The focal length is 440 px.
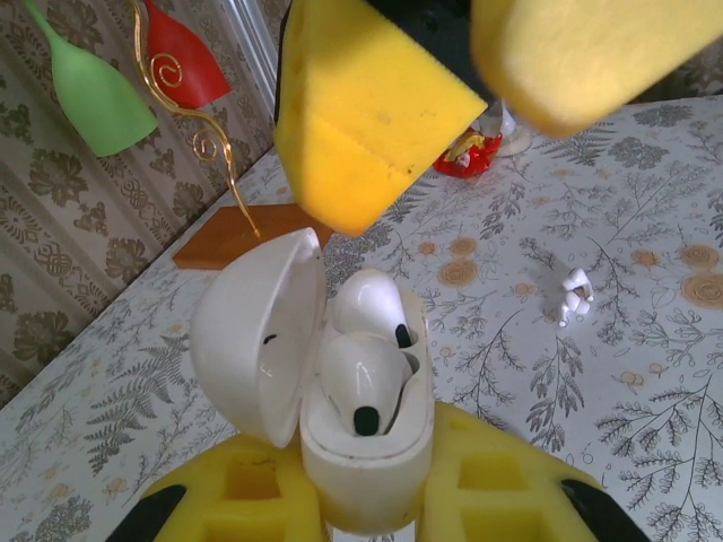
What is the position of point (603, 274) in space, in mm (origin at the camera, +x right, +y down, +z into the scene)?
(207, 3, 380)

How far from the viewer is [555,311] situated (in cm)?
36.8

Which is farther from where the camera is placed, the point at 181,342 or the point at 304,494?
the point at 181,342

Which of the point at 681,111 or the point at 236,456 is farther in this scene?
the point at 681,111

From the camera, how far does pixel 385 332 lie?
0.079m

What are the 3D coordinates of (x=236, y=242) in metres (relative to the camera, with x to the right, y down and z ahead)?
(-0.169, -0.039, 0.578)

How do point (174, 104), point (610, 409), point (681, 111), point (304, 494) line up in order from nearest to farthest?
1. point (304, 494)
2. point (610, 409)
3. point (174, 104)
4. point (681, 111)

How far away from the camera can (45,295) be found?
1.744ft

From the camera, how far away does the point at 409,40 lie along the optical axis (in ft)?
0.355

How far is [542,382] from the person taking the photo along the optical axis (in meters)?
0.322

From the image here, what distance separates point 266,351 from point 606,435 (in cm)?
29.3

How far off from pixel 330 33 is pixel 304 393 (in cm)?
7.8

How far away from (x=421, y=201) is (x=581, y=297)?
0.244m

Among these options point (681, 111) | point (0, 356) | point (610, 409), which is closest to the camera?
point (610, 409)

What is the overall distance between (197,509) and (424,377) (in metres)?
0.037

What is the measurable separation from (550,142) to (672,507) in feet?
1.463

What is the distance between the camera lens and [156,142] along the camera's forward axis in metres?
0.652

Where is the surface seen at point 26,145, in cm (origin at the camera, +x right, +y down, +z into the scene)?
(-39.5, -14.8, 50.7)

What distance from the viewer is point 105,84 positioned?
1.545 ft

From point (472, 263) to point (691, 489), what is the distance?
24.6 cm

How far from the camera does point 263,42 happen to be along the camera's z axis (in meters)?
0.788

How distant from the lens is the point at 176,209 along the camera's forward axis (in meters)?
0.689

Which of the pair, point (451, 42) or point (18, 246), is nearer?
point (451, 42)
